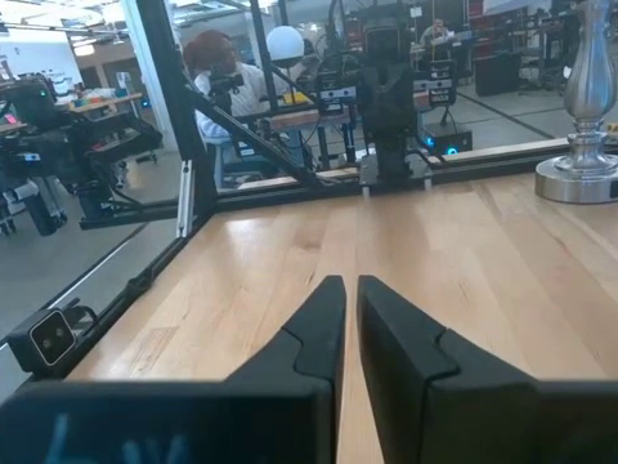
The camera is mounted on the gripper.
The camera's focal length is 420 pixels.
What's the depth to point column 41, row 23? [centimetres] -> around 444.3 cm
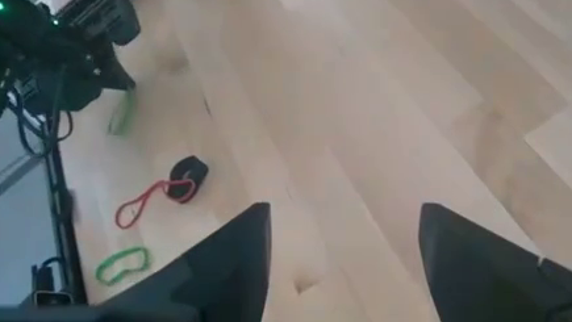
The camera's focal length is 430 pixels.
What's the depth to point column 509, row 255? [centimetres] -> around 7.6 cm
